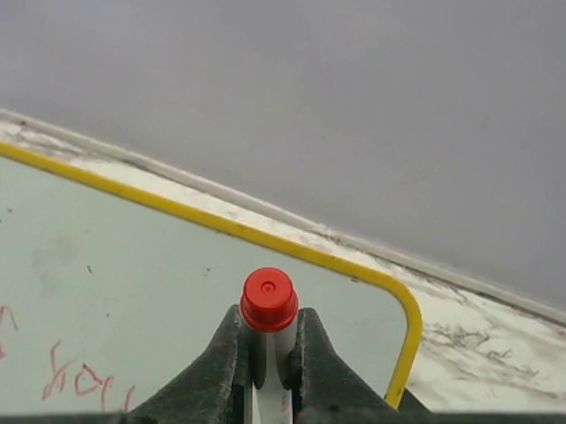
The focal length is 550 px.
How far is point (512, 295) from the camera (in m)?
0.632
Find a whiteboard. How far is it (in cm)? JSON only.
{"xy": [31, 284], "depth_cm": 22.3}
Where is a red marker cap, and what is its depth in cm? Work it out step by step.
Location: (268, 302)
Edges: (269, 268), (269, 331)
Size in the image = 331 − 268 = 63 px
Physical size ≈ 1.3 cm
Depth = focal length × physical size ÷ size in the image = 550 × 1.3 ÷ 63 = 11.3 cm
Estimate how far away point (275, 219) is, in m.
0.678
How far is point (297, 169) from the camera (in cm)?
65.8
